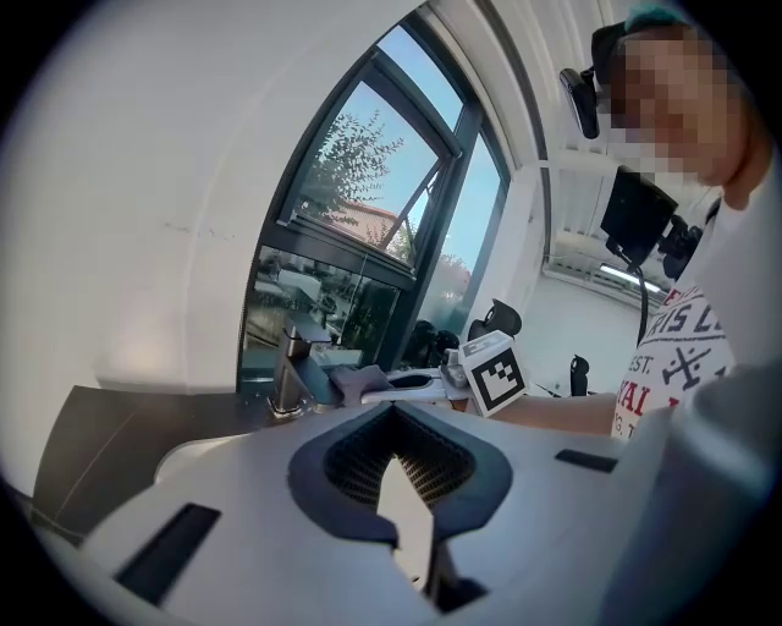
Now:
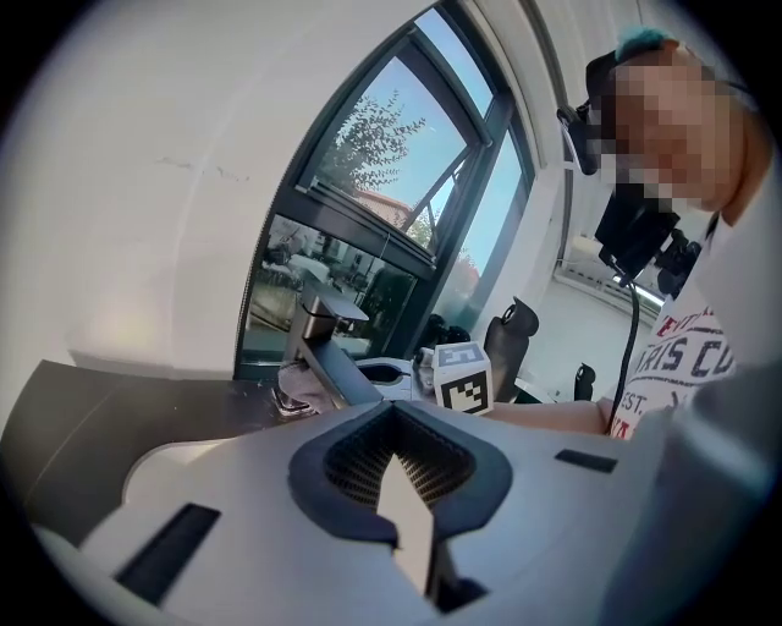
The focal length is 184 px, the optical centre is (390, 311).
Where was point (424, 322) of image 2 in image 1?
[410, 330]
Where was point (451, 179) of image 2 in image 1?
[425, 192]
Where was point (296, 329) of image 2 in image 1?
[281, 349]
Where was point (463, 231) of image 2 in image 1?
[439, 241]
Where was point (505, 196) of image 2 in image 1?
[482, 201]
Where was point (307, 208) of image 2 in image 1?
[288, 238]
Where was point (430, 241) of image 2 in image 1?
[409, 254]
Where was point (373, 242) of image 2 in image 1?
[352, 262]
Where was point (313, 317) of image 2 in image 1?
[293, 340]
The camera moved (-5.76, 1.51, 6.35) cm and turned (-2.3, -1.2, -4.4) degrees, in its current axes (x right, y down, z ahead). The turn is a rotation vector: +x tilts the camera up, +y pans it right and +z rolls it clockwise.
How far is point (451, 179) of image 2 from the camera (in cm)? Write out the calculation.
In image 1: (425, 192)
Lens distortion: too large to triangulate
Depth by eye ≈ 83.2 cm
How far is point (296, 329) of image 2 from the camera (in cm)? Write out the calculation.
In image 1: (281, 349)
Lens distortion: too large to triangulate
Depth by eye ≈ 21.4 cm
